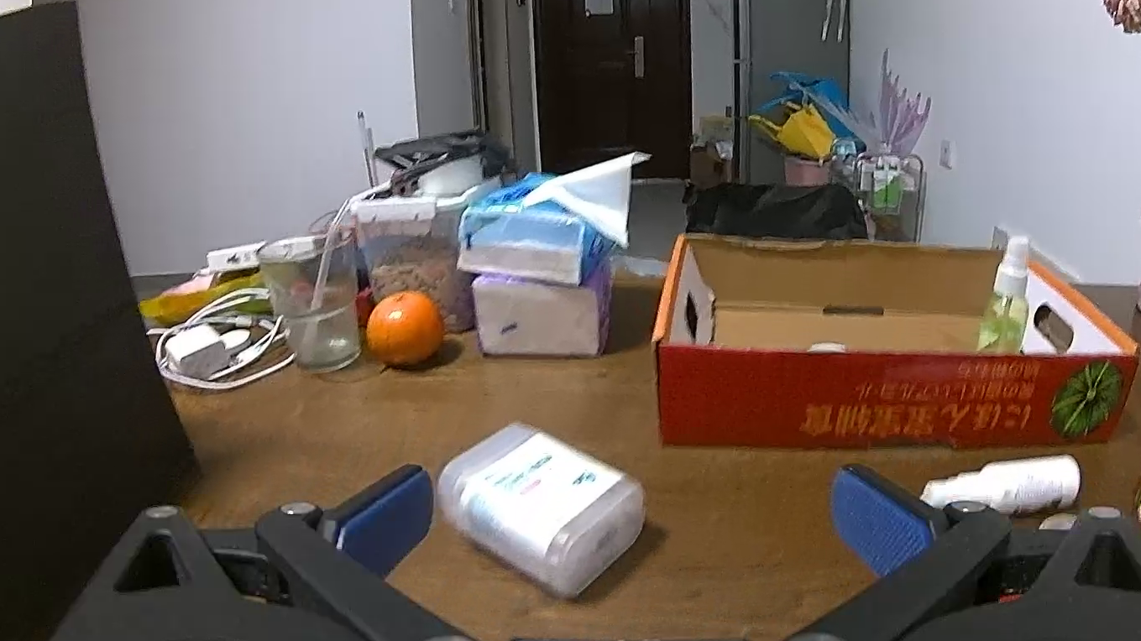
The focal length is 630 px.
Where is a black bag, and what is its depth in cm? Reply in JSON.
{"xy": [779, 211], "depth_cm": 156.8}
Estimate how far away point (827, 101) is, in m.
2.196
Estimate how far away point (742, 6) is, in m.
2.696
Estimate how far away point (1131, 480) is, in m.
0.300
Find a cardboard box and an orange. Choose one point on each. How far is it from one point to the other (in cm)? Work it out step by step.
Cardboard box: at (765, 314), depth ~ 56.0 cm
Orange: at (406, 329), depth ~ 46.7 cm
Difference in the image plane ~ 29.5 cm
Depth difference = 56.0 - 46.7 = 9.3 cm
Total distance = sqrt(difference in the image plane**2 + depth difference**2) = sqrt(29.5**2 + 9.3**2) = 30.9 cm
